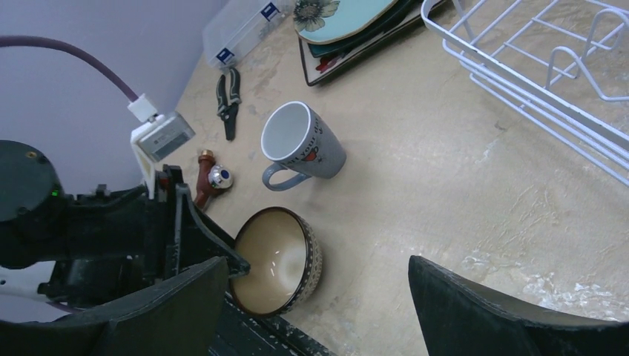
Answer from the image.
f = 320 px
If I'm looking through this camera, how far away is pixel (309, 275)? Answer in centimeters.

It's 30.0 cm away.

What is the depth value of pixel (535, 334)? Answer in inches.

About 2.4 in from the camera.

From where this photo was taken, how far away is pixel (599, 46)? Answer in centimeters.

Approximately 27.0 cm.

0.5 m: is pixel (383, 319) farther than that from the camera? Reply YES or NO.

NO

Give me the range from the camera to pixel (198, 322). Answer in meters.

Estimated at 0.110 m.

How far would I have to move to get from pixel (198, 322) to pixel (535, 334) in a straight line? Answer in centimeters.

Straight line: 9.8 cm.

